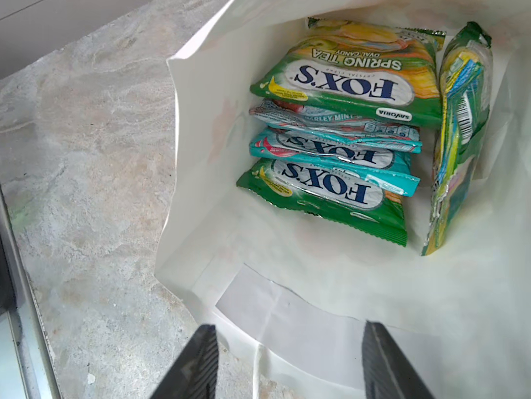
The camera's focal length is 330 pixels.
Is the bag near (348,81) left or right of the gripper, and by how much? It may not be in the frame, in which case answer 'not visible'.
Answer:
right by 1.8 inches
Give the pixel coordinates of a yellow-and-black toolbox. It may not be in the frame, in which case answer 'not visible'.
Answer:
not visible
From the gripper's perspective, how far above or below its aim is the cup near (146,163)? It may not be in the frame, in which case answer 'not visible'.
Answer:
not visible
